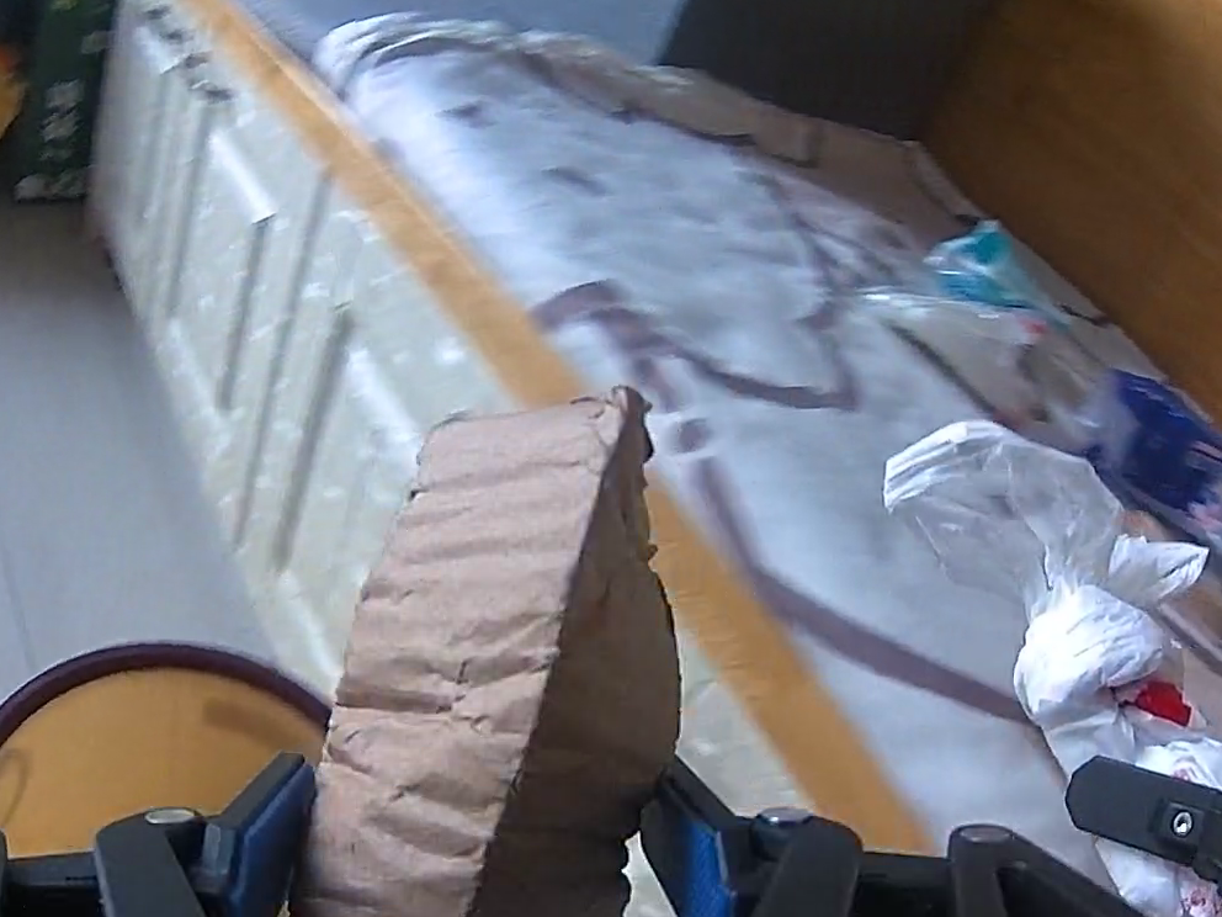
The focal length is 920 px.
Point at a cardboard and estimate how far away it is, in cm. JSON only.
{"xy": [500, 711], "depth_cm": 10.9}
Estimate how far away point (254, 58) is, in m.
0.575
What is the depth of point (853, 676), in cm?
26.1
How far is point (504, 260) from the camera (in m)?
0.366
